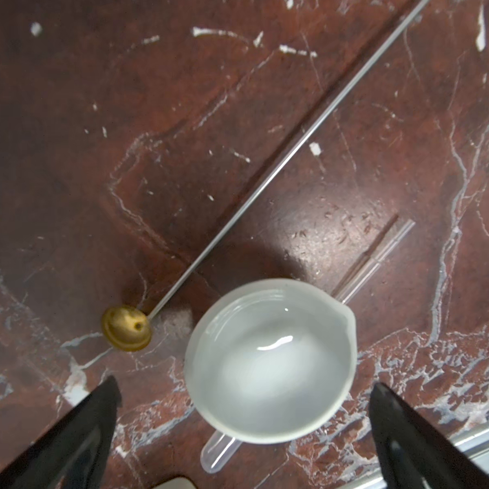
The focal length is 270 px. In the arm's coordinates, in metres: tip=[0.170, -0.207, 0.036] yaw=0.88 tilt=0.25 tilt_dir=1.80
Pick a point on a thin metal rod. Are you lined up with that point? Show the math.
Thin metal rod: at (331, 107)
Spot straight below the gripper: (230, 356)
Gap right in the picture ≈ 0.039 m
Gap up in the picture ≈ 0.092 m
Picture right, in the arm's axes = (cos(yaw), sin(yaw)) = (cos(0.88), sin(0.88)) = (0.637, 0.771)
Picture up, in the arm's axes = (-sin(yaw), cos(yaw)) = (-0.771, 0.637)
Move = gap right × picture right + gap up × picture up = 0.039 × (0.637, 0.771) + 0.092 × (-0.771, 0.637) = (-0.046, 0.089) m
Target = tip + move = (0.170, -0.207) + (-0.046, 0.089) = (0.124, -0.118) m
Distance to move = √((-0.046)² + 0.089²) = 0.100 m
Lined up (within 0.02 m)? 0.100 ≥ 0.02, so no
